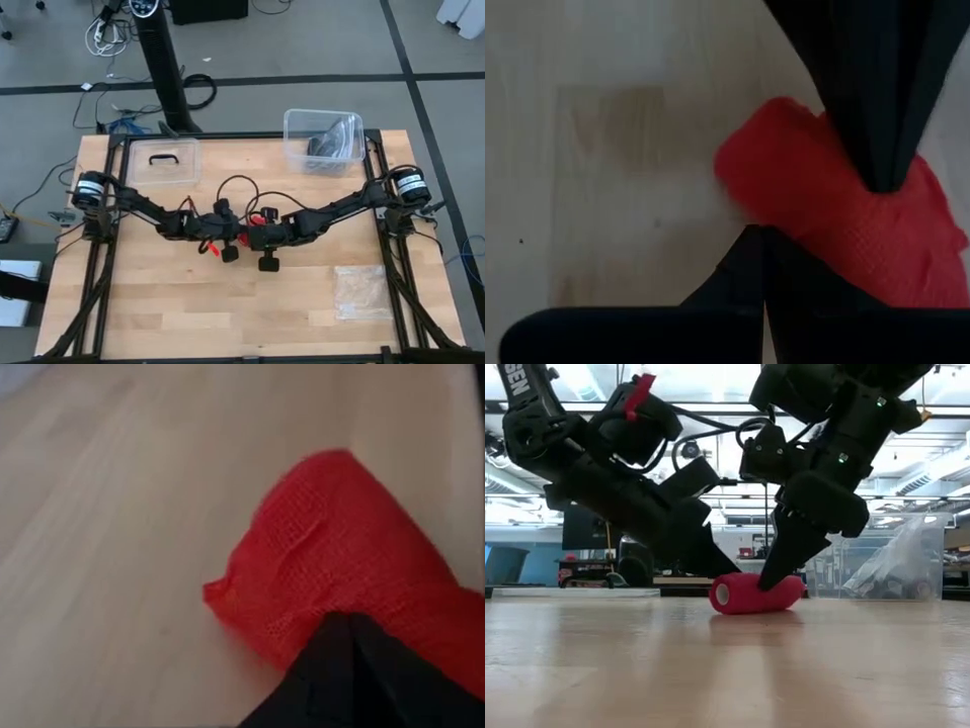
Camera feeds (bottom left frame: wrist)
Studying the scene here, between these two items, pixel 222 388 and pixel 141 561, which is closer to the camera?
pixel 141 561

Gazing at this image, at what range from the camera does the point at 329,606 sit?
0.110 meters

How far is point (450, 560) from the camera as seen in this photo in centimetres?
15.0

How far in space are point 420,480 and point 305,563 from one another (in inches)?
3.38

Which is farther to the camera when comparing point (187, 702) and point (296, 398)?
point (296, 398)

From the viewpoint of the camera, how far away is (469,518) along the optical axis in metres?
0.160

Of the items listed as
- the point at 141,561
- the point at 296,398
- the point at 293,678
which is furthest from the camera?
the point at 296,398

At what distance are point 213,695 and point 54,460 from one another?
150 millimetres

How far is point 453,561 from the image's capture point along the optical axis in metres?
0.149

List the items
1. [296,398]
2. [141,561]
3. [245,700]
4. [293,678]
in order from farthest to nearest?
[296,398] → [141,561] → [245,700] → [293,678]

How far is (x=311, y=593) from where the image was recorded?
11.4 cm

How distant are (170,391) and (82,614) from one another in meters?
0.140

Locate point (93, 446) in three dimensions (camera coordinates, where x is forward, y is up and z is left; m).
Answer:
(0.233, 0.048, 0.071)

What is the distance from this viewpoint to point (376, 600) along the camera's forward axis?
0.105 meters

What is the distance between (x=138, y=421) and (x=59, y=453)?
0.134 feet

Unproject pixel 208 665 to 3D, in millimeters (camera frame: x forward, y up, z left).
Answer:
(144, -38, 10)

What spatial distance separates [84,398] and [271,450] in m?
0.122

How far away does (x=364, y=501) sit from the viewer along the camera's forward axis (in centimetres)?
12.1

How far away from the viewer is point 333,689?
6.6cm

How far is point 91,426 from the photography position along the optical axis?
0.804 feet

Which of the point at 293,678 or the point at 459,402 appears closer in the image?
the point at 293,678

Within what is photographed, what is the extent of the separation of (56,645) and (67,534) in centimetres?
5.2

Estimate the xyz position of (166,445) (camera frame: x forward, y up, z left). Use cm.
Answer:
(22.3, 4.8, 3.5)
